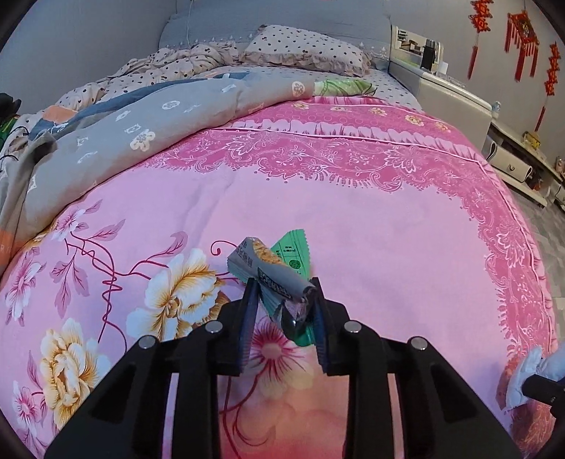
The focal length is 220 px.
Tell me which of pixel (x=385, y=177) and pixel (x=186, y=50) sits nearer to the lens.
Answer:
Pixel (x=385, y=177) is nearer the lens.
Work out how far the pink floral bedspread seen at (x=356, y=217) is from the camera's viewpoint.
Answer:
Somewhere near 21.7cm.
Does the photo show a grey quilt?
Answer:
yes
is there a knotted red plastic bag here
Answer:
no
